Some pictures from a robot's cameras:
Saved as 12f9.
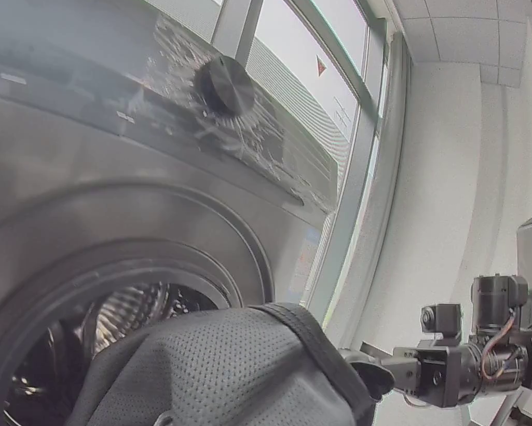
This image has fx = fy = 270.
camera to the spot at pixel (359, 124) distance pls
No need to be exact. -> The depth is 2.2 metres.
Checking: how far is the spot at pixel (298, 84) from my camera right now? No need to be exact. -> Depth: 1.5 metres.
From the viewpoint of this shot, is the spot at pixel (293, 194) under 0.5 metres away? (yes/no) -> yes
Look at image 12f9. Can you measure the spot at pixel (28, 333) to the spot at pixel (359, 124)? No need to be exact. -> Approximately 2.4 metres.
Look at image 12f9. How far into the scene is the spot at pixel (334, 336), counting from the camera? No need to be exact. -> Depth: 2.1 metres.
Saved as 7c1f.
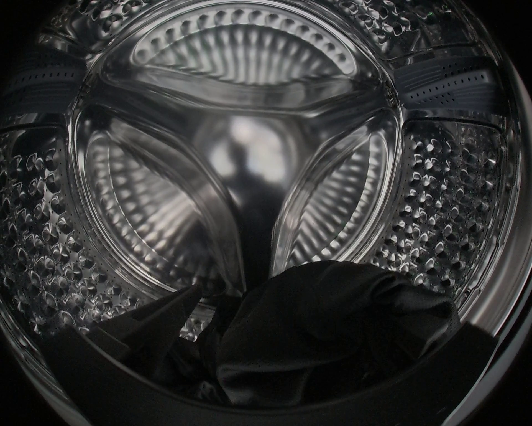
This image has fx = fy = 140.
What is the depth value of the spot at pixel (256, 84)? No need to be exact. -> 0.1 metres.
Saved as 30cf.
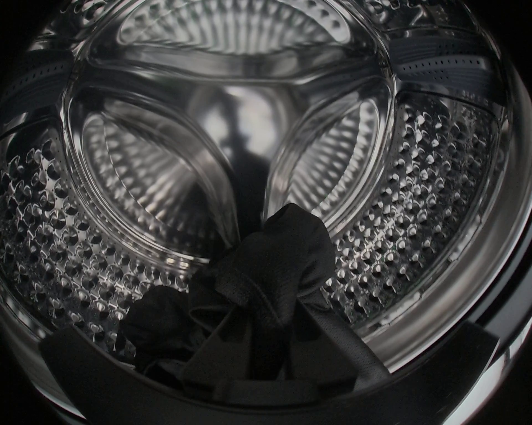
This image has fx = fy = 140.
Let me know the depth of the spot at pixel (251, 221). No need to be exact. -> Approximately 0.2 metres.
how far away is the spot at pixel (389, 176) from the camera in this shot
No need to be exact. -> It's about 0.2 metres away.
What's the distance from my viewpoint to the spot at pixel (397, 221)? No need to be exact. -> 0.2 metres from the camera.
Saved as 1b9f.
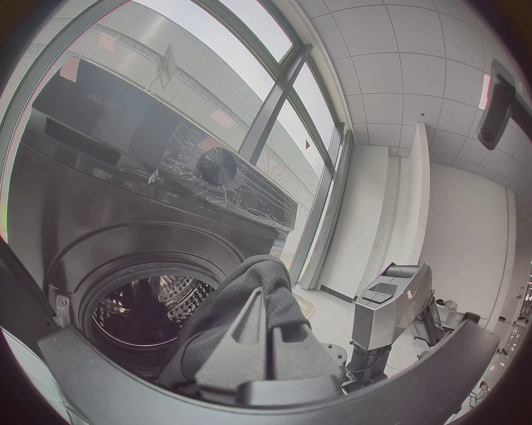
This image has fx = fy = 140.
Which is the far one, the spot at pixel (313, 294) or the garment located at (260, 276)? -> The spot at pixel (313, 294) is further.
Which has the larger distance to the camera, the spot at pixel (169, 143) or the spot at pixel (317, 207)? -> The spot at pixel (317, 207).
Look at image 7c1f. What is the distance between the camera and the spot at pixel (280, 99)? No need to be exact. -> Approximately 0.1 metres.
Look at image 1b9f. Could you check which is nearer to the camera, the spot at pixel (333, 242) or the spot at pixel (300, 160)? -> The spot at pixel (300, 160), by the look of it.
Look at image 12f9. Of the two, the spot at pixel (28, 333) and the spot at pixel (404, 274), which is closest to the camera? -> It's the spot at pixel (28, 333).
